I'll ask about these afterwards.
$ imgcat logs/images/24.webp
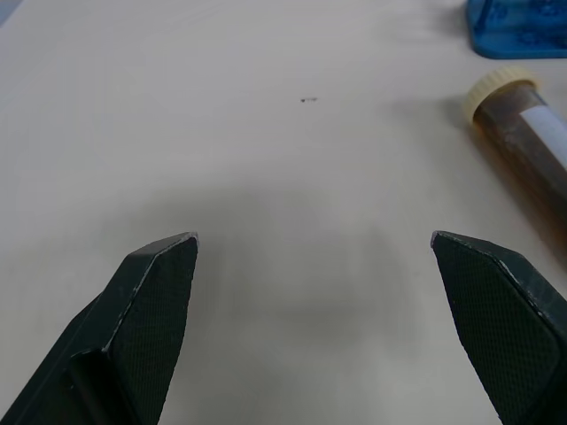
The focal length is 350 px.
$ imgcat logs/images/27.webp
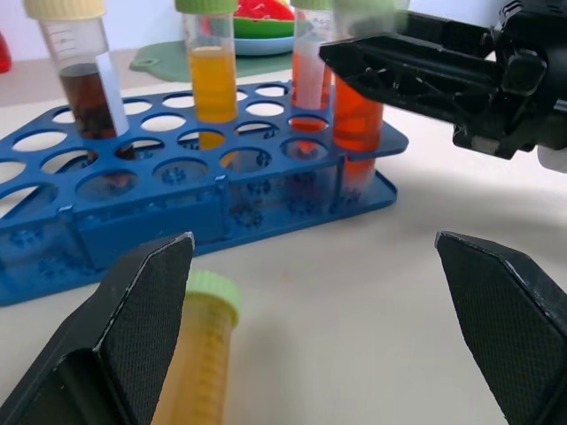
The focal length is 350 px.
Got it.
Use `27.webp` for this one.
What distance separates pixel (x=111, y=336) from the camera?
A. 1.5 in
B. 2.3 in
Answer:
B
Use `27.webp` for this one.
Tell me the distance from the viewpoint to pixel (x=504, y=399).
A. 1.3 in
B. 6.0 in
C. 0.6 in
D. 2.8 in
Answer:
D
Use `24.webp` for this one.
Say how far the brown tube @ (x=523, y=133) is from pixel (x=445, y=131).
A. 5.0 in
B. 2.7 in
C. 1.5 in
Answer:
C
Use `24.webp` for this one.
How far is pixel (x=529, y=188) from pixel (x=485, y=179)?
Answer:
0.8 in
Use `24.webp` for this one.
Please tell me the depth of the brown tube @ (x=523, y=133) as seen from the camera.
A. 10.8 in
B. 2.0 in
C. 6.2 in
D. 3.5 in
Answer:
C
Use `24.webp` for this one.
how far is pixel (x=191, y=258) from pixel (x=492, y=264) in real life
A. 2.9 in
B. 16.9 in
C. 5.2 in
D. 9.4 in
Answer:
A
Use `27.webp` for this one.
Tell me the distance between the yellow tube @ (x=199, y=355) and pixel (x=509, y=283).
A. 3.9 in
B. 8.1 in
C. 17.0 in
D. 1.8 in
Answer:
A
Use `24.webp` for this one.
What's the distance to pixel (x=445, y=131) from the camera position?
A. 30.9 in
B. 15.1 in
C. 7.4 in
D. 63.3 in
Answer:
C
